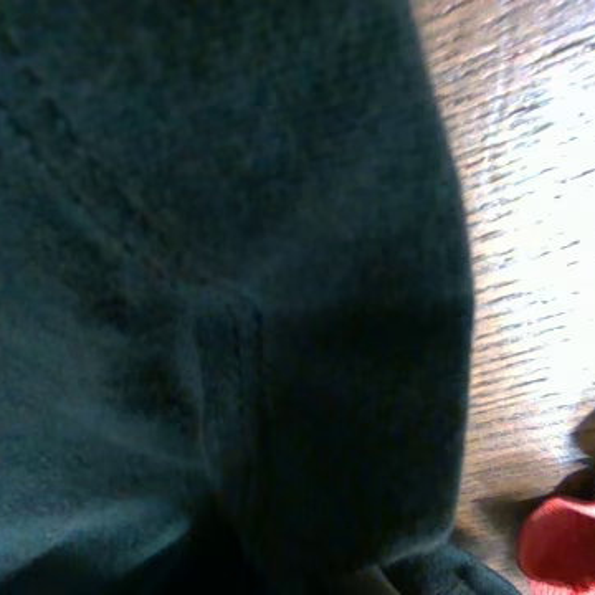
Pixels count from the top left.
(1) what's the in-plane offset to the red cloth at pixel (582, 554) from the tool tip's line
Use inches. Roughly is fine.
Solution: 2 in to the right, 0 in down
